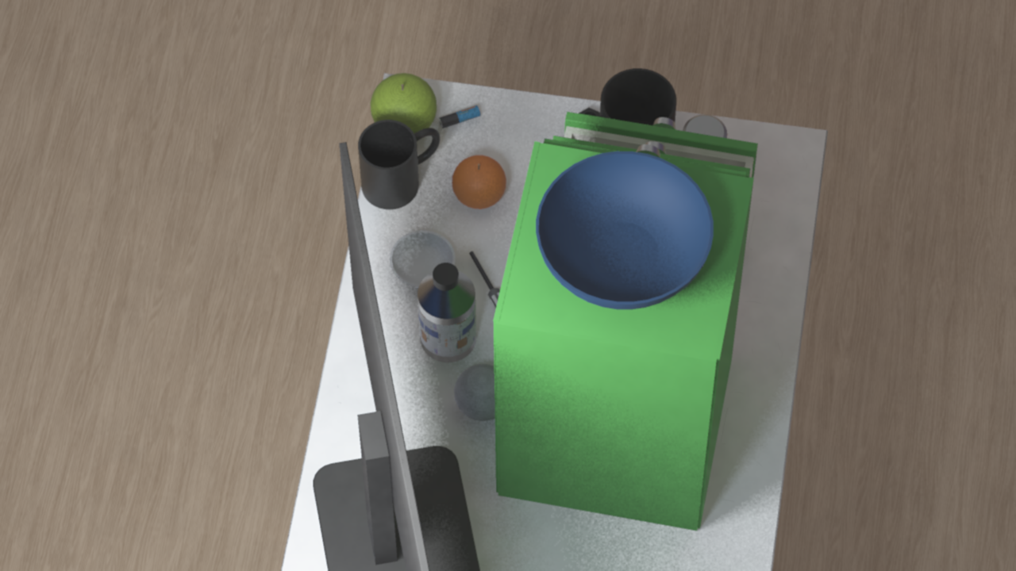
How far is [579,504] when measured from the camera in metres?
3.69

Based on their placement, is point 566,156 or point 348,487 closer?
point 566,156

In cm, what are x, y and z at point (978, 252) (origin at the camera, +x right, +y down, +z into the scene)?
(67.6, -4.7, 463.5)

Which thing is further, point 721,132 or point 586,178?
point 721,132

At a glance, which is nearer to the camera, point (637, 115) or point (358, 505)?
point (358, 505)

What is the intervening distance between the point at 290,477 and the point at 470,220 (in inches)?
28.22

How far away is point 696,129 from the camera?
12.442 ft

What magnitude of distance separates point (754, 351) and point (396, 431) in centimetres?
69.9

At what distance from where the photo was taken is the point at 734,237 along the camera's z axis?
133.74 inches

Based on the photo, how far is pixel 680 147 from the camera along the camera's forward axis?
366.8cm

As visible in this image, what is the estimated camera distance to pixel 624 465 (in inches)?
140.82

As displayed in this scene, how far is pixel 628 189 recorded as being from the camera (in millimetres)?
3405

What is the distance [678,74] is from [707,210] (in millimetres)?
1458

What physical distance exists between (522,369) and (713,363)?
0.719 ft

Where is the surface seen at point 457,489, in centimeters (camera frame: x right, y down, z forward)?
(-5.8, 23.5, 370.1)

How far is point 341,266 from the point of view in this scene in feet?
15.18

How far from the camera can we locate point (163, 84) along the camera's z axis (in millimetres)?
4780
